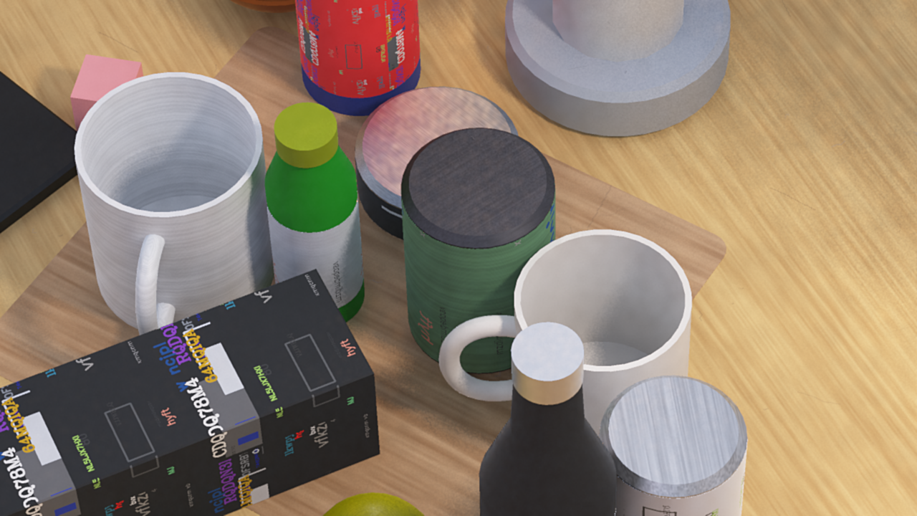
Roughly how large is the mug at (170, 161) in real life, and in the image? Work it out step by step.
True size: about 12.0 cm
Edge pixels: (155, 74), (198, 312)
Apparent size = sqrt((198 - 155)^2 + (312 - 74)^2) = 242 px
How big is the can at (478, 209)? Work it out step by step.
True size: about 9.1 cm
Edge pixels: (474, 127), (485, 315)
Apparent size = sqrt((485 - 474)^2 + (315 - 127)^2) = 188 px
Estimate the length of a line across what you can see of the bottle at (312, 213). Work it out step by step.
True size: about 4.4 cm
Edge pixels: (268, 217), (358, 209)
Apparent size = sqrt((358 - 268)^2 + (217 - 209)^2) = 90 px
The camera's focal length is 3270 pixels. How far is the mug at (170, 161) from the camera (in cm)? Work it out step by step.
Distance = focal length * true size / apparent size = 3270 * 12.0 / 242 = 162.1 cm
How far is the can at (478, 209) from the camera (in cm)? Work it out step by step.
Distance = focal length * true size / apparent size = 3270 * 9.1 / 188 = 158.3 cm
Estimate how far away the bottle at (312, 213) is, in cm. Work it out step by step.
Distance = focal length * true size / apparent size = 3270 * 4.4 / 90 = 159.9 cm
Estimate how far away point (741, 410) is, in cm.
161.3
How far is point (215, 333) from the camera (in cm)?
156.3
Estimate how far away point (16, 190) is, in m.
1.693
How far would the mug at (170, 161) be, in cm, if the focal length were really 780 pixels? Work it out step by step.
Distance = focal length * true size / apparent size = 780 * 12.0 / 242 = 38.7 cm
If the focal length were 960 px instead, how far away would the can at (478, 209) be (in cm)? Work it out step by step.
Distance = focal length * true size / apparent size = 960 * 9.1 / 188 = 46.5 cm
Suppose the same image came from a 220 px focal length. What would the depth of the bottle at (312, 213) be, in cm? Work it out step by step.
Distance = focal length * true size / apparent size = 220 * 4.4 / 90 = 10.8 cm
